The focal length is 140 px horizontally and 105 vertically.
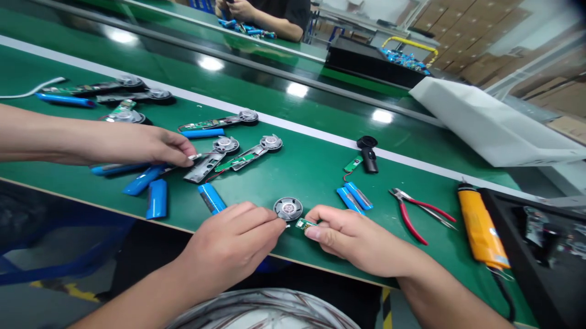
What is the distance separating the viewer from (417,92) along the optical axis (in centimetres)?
62.0

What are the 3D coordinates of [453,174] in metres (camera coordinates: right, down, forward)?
(0.397, 0.041, 0.362)

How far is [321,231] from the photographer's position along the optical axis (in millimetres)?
169

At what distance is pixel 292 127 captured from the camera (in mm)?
351

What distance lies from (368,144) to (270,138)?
0.230 metres

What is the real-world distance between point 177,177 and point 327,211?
0.231 m

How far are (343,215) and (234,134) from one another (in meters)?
0.284

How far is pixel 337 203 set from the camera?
0.255 meters

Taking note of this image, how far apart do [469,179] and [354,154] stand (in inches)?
11.69

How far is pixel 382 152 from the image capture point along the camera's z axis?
13.98 inches

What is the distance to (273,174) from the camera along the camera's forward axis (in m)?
0.267

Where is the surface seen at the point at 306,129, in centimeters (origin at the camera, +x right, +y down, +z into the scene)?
(2.1, -10.6, 35.4)

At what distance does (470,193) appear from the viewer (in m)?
0.306

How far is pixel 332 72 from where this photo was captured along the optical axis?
0.685m

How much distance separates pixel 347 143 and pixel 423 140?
508 mm

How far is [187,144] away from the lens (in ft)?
0.741

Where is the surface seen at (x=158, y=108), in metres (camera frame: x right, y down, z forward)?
(-0.296, -0.150, 0.303)
